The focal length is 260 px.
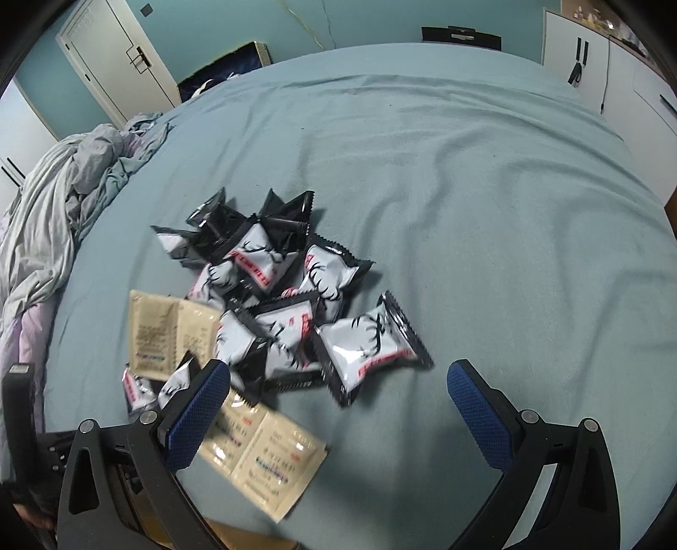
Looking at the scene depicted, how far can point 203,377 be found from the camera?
8.9 centimetres

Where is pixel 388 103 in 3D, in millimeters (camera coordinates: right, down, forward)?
(69, -251, 289)

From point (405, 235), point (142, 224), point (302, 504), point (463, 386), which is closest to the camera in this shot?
point (463, 386)

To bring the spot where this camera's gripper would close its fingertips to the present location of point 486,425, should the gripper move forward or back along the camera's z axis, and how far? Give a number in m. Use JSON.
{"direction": "back", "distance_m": 0.060}

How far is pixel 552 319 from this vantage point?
0.465 feet

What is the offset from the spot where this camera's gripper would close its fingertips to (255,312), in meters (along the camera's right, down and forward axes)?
(-0.055, -0.019, 0.038)

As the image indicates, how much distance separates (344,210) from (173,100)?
2.18 meters

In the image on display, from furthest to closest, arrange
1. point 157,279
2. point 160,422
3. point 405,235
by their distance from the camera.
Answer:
point 157,279, point 405,235, point 160,422

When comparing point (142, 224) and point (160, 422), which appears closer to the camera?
point (160, 422)

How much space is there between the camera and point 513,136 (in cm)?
21.9

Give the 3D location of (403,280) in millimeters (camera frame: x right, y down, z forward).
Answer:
(47, -5, 183)

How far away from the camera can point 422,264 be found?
18.5 cm

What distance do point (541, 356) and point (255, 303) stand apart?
208 mm

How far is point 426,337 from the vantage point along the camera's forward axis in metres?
0.16

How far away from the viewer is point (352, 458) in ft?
0.47

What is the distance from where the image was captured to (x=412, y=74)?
31.8 cm

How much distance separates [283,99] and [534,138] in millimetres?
398

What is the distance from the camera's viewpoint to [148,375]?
0.18 meters

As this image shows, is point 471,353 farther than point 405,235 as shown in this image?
No

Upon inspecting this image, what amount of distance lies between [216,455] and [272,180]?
271mm

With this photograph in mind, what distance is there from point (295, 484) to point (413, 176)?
270mm

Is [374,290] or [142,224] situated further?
[142,224]

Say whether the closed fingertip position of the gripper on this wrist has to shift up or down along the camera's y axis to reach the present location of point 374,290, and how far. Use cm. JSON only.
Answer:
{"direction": "up", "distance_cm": 3.4}

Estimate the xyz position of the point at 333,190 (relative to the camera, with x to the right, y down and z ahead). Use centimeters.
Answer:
(-0.4, -9.1, 23.5)

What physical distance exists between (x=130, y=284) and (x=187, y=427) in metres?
0.30

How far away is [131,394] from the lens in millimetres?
172

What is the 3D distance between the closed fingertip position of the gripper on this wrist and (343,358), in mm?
15
